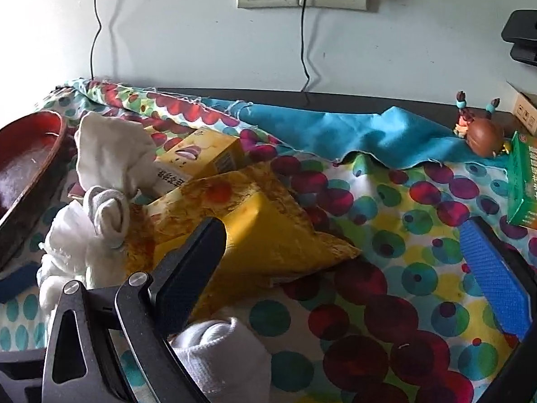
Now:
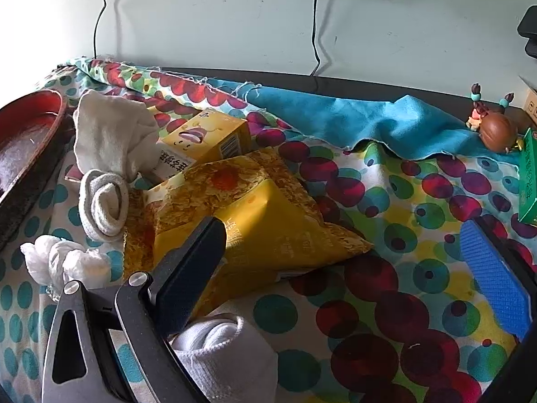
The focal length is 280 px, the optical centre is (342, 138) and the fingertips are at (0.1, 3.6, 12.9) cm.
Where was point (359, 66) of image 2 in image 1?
[348, 80]
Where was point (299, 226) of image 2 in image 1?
[289, 235]
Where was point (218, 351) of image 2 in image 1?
[213, 346]
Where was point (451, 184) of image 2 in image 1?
[438, 191]
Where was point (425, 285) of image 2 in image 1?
[413, 288]
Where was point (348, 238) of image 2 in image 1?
[337, 245]
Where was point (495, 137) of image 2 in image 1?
[482, 142]
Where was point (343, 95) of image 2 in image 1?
[332, 110]
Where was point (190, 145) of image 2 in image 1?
[186, 162]
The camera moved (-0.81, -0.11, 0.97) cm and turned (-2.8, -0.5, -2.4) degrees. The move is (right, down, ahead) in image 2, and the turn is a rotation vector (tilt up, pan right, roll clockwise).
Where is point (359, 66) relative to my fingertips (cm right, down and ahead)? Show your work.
In image 1: (348, 80)
Lens distortion: small
With the camera's turn undone = (348, 80) rotated by (2.8, 0.5, 2.4) degrees = (353, 66)
Shift in x = 353 - 359 = -6 px, too small to triangulate
Depth ≈ 36.4 cm
Right of the camera ≈ 2.4 cm
Down from the camera ≈ -9.5 cm
Offset = (right, down, depth) - fingertips = (2.4, -9.5, 36.4) - (0.1, 3.6, 12.9) = (2.3, -13.1, 23.5) cm
If I closed now, would that point be between the fingertips? no
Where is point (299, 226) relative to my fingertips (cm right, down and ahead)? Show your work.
In image 1: (289, 235)
Lens distortion: too large to triangulate
Depth ≈ 13.8 cm
Right of the camera ≈ -2.2 cm
Down from the camera ≈ 4.5 cm
Offset = (right, down, depth) - fingertips = (-2.2, 4.5, 13.8) - (0.1, 3.6, 12.9) = (-2.3, 0.9, 0.9) cm
If I closed now, would that point be between the fingertips? maybe
